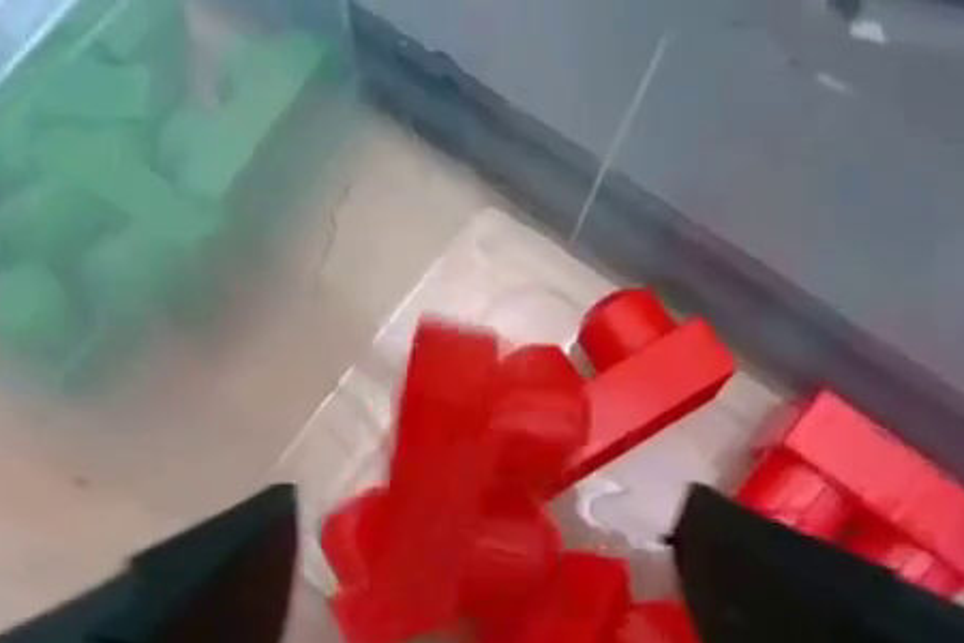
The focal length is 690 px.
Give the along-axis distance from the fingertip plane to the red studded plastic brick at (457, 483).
approximately 1.2 cm

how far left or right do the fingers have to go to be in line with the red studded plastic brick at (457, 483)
left by 0.5 cm

